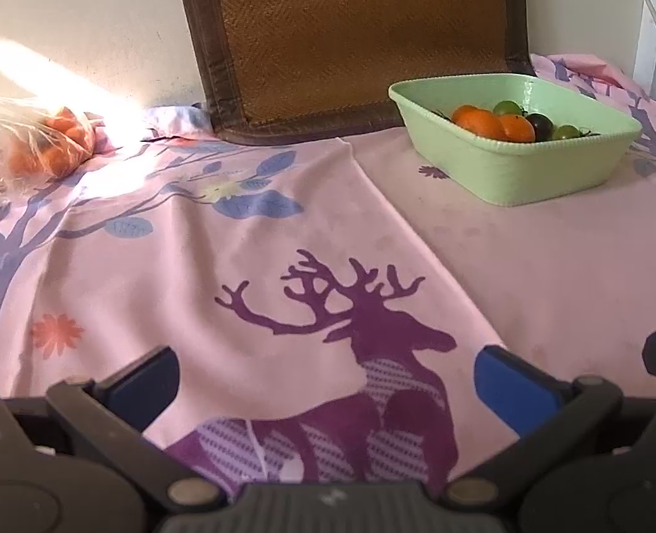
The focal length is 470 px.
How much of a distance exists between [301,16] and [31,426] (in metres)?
0.460

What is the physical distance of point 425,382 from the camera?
0.199 m

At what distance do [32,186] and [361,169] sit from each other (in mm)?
299

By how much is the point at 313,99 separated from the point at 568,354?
1.237 feet

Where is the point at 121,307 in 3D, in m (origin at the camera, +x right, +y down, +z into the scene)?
(-0.113, 0.023, 0.242)

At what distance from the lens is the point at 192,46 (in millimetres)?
444

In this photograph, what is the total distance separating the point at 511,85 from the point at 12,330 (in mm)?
462

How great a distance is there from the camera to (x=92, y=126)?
0.447 m

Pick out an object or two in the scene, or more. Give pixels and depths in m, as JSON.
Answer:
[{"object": "bagged fruit", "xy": [44, 140], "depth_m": 0.385}, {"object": "green basin", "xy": [530, 180], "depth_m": 0.290}, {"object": "pink cloth", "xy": [542, 249], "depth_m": 0.270}]

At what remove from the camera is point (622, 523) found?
48mm

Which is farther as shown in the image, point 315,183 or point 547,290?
point 315,183

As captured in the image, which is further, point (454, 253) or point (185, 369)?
point (454, 253)

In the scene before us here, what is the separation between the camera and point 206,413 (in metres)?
0.189

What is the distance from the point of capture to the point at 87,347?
21.8 cm

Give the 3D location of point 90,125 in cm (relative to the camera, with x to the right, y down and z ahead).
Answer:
(-25.3, -14.7, 44.1)

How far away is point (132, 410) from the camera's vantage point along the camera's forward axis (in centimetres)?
10.6

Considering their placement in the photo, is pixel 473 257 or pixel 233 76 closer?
pixel 473 257

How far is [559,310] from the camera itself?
228mm
